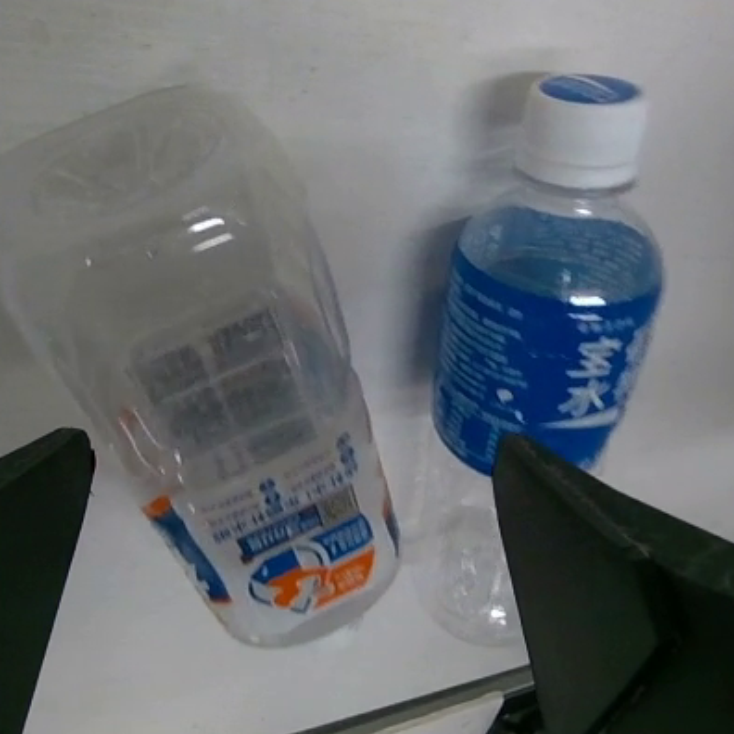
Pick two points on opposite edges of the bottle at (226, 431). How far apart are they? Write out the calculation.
Real size ≈ 15.8 cm
Opposite edges: (99, 113), (309, 638)
Apparent size = √((309 - 99)² + (638 - 113)²) = 565 px
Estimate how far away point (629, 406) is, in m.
0.332
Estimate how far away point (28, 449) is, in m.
0.131
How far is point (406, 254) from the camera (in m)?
0.231
